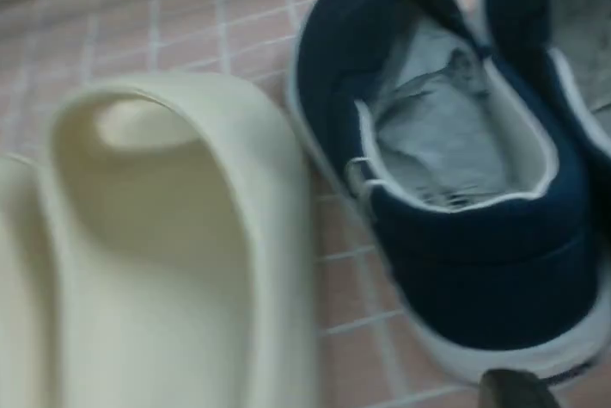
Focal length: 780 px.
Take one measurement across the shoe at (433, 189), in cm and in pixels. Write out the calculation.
Physical span ≈ 7.0 cm
Edge pixels: (369, 228), (552, 119)
Span in pixels = sqrt((552 - 369)^2 + (228 - 119)^2) = 213 px
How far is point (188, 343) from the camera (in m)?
0.306
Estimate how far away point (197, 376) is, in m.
0.293
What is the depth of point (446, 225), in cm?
22.7
